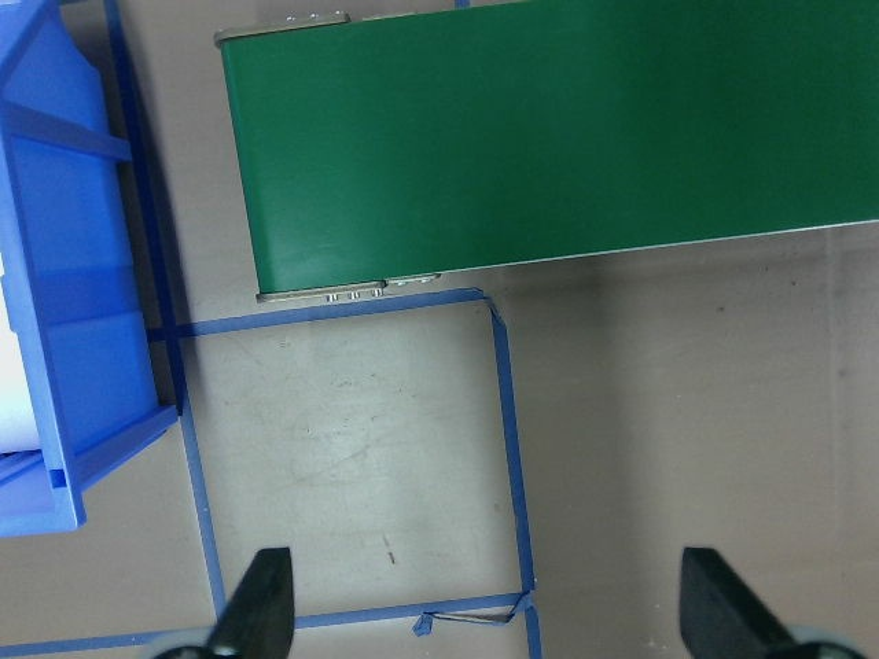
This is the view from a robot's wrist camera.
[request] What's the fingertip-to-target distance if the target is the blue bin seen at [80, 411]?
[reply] 305 mm from the fingertips.
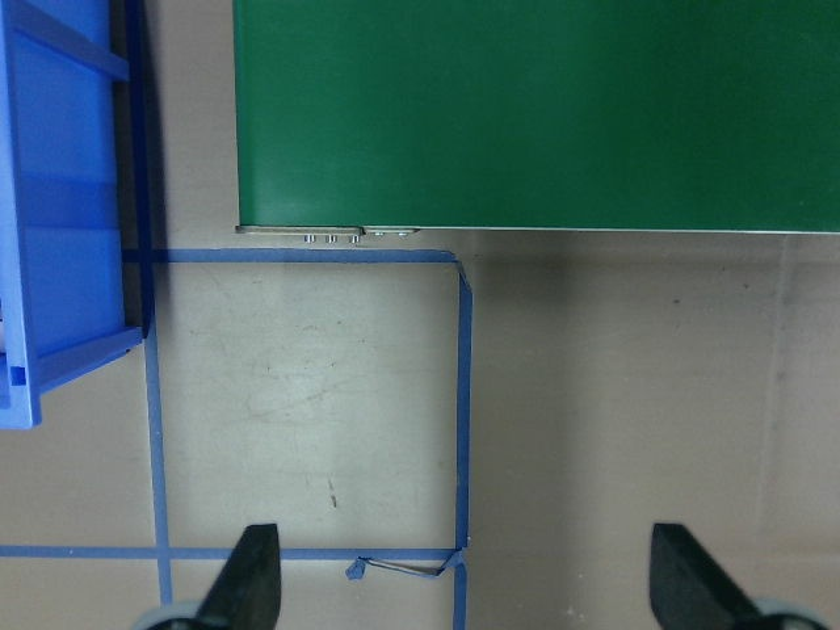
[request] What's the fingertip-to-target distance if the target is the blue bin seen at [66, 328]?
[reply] 322 mm from the fingertips.
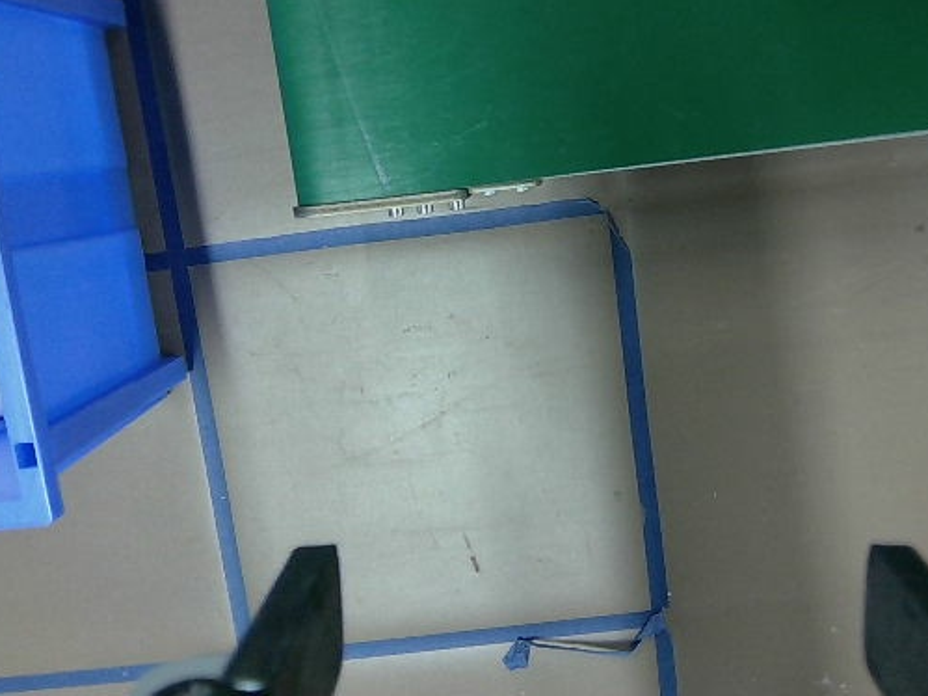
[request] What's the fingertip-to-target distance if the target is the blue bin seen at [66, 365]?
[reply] 312 mm from the fingertips.
